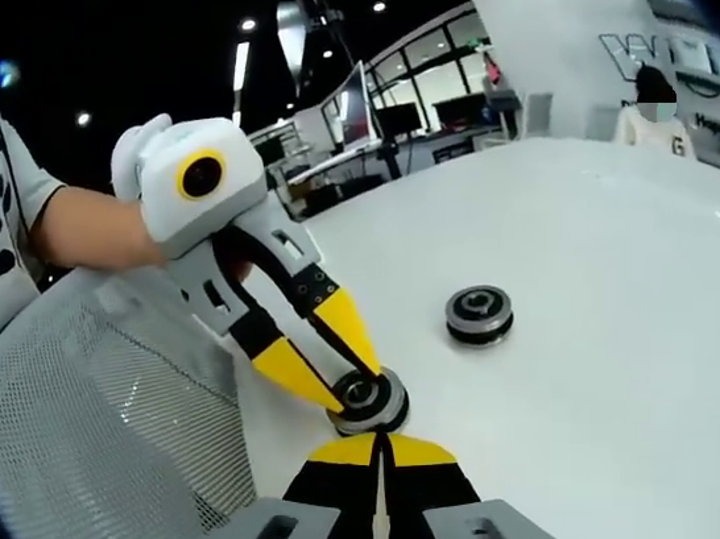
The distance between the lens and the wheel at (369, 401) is 126 millimeters.
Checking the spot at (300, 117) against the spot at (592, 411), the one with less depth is the spot at (592, 411).
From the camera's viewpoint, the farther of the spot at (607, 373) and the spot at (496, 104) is the spot at (496, 104).
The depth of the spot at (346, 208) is 580 millimeters.
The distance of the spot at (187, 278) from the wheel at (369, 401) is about 116 millimeters.
